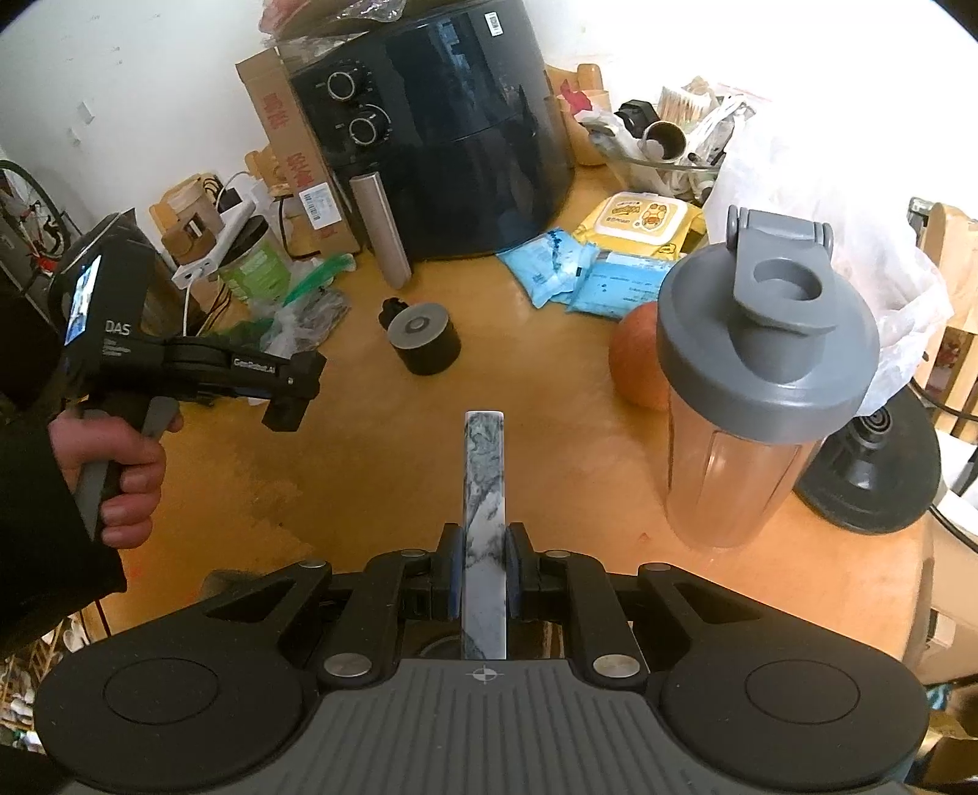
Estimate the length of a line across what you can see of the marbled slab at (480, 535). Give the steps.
True span ≈ 1.1 cm
Edge pixels: (464, 535), (503, 535)
Span in the image = 503 - 464 = 39 px
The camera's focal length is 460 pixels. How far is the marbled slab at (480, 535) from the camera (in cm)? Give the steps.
Depth = focal length * true span / span in the image = 460 * 1.1 / 39 = 13.0 cm
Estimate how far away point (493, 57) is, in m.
0.331
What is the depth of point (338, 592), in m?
0.084
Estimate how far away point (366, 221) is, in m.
0.414
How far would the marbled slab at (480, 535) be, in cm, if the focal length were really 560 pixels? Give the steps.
Depth = focal length * true span / span in the image = 560 * 1.1 / 39 = 15.8 cm
